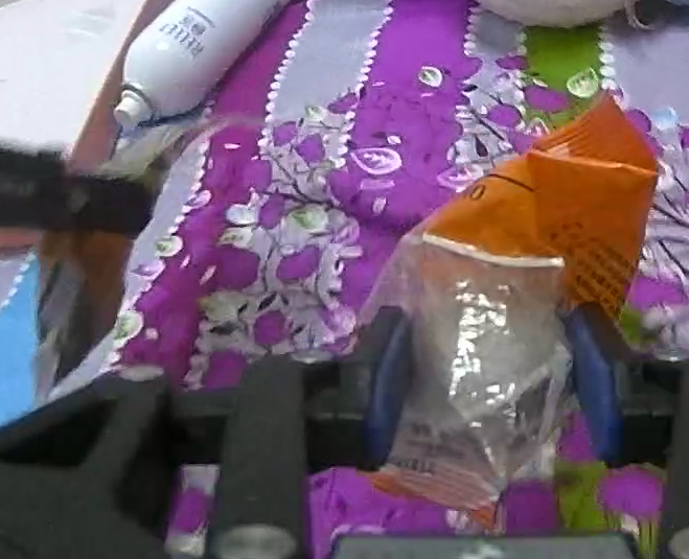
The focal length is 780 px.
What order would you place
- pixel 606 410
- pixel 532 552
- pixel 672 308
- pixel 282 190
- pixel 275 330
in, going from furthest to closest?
pixel 282 190 → pixel 275 330 → pixel 672 308 → pixel 606 410 → pixel 532 552

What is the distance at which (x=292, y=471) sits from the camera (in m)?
0.076

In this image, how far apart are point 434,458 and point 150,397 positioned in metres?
0.057

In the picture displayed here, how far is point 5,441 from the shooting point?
0.080 meters

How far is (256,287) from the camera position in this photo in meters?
0.380

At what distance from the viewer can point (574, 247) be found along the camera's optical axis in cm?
13.8

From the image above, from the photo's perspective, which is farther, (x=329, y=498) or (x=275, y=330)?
(x=275, y=330)

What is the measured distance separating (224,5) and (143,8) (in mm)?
92

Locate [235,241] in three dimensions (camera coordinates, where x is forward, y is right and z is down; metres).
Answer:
(0.403, -0.057, -0.019)

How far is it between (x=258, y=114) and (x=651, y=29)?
24.4 cm

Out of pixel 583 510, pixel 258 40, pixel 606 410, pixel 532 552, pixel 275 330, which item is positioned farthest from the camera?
pixel 258 40

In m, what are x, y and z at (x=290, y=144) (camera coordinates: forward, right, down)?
(0.441, -0.032, -0.076)

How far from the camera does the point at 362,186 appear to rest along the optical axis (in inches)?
14.54

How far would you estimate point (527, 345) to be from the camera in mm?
130

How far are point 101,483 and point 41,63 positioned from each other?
0.606 m

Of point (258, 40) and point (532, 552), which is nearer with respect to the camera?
point (532, 552)

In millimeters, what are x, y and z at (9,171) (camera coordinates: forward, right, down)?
(160, -75, -21)

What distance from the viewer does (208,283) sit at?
0.386m

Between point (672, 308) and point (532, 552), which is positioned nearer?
point (532, 552)

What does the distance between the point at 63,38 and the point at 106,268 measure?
45.2 centimetres

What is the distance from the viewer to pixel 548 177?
136mm

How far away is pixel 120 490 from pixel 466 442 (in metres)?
0.068

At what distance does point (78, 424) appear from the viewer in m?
0.087
